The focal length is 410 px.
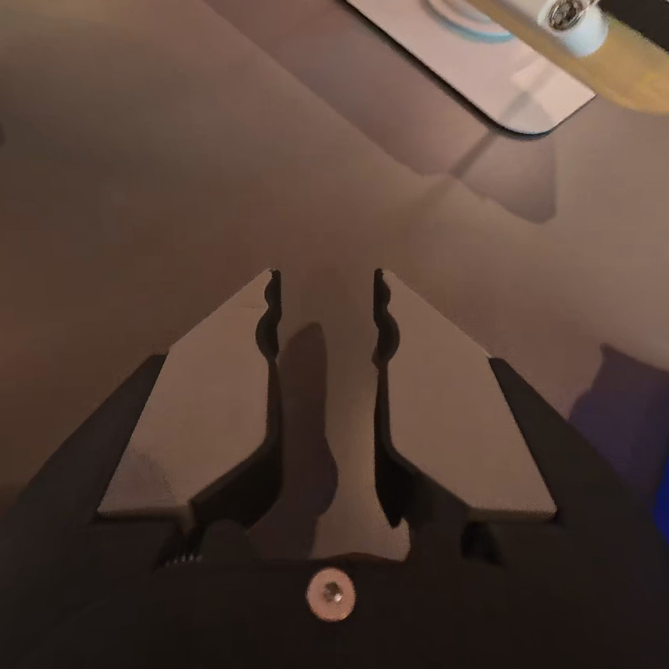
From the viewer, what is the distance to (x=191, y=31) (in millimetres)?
253

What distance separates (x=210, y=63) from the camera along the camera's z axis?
0.807ft

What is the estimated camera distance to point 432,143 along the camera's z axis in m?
0.246

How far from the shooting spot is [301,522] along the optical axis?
0.168m

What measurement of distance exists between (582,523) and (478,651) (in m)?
0.028

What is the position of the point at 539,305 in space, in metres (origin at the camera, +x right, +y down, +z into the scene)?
(0.107, -0.017, 0.216)

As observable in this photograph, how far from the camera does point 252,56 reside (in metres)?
0.252

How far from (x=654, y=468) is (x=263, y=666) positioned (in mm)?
215

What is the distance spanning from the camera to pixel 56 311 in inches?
7.22

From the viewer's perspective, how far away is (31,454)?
6.44 inches

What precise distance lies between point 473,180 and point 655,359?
0.135 meters

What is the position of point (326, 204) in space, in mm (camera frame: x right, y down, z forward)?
(-5, -73, 221)

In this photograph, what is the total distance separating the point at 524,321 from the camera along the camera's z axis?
0.212m

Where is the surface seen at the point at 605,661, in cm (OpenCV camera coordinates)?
(2.9, 3.5, 4.7)

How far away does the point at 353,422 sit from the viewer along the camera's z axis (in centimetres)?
18.4
